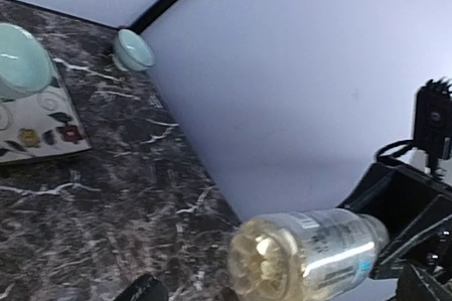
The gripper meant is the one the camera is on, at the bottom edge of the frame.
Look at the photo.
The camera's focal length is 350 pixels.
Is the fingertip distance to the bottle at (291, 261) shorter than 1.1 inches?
Nope.

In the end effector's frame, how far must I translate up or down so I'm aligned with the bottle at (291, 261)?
1.4 inches down.

